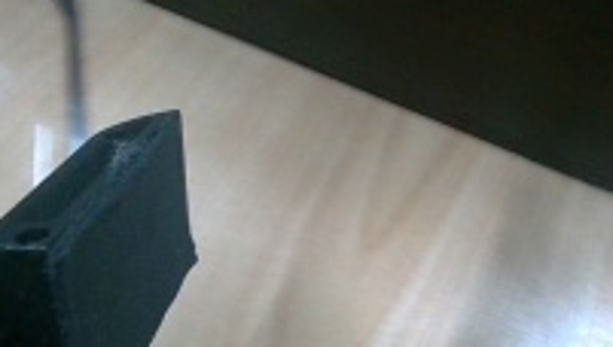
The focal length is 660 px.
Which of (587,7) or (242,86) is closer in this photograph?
(587,7)

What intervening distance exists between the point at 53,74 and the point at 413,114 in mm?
83

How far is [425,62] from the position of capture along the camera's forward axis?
0.139 meters

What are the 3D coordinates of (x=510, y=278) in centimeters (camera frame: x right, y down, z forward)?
(4.2, 2.1, 13.3)

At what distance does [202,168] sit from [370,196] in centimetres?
3.6

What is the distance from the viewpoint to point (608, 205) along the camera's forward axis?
0.143 m

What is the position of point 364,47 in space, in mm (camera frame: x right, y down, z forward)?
(13, -28, 144)

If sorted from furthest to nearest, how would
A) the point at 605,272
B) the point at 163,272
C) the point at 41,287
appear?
the point at 605,272
the point at 163,272
the point at 41,287

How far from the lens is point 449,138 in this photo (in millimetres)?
151

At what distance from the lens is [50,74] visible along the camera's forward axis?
15.6 cm

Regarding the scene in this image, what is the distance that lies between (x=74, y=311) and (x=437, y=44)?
9.2 cm

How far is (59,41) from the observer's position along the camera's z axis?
162 mm

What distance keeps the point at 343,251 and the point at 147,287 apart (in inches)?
2.27

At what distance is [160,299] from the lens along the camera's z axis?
88 millimetres

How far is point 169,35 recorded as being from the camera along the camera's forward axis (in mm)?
165

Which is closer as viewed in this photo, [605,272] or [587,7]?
[587,7]

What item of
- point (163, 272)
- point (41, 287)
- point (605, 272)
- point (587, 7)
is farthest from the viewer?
point (605, 272)

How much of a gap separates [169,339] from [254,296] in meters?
0.017

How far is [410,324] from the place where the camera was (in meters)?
0.128

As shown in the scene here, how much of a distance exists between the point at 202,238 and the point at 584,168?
0.083 metres

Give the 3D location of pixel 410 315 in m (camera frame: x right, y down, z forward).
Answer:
(0.020, 0.027, 0.129)

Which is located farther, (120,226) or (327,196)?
(327,196)

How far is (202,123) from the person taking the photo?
15.1 cm
